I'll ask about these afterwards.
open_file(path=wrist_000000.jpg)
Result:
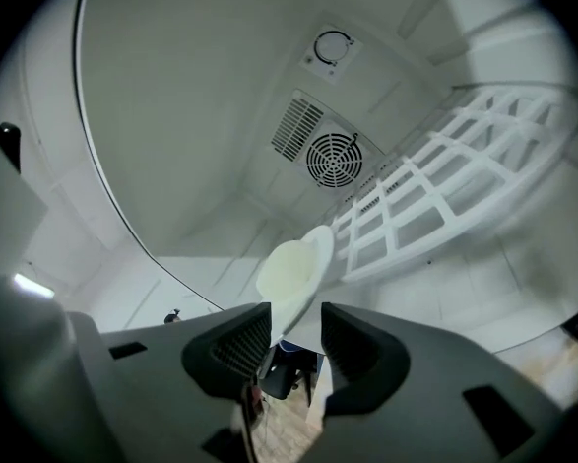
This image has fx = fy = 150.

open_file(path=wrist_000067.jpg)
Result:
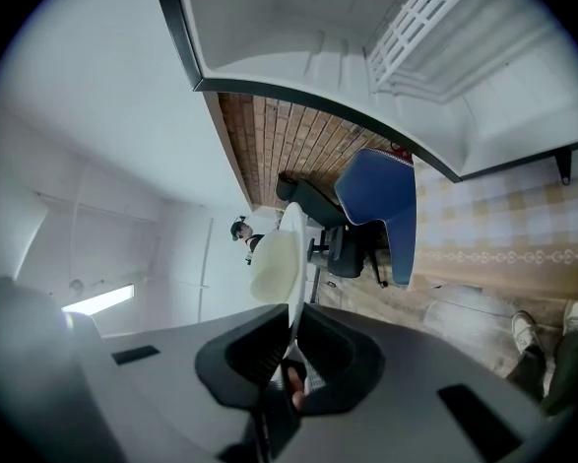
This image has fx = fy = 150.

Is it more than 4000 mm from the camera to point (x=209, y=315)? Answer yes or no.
No

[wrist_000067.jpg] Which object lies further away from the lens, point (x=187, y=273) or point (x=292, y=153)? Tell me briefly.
Point (x=187, y=273) sits farther back.

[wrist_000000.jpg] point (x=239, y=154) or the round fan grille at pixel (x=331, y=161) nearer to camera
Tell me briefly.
That would be the round fan grille at pixel (x=331, y=161).

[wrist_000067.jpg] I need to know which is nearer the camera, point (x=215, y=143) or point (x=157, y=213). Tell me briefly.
Point (x=215, y=143) is closest.

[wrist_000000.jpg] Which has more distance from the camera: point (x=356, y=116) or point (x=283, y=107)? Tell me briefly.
Point (x=283, y=107).

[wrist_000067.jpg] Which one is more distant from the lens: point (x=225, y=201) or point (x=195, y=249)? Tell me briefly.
It's point (x=195, y=249).

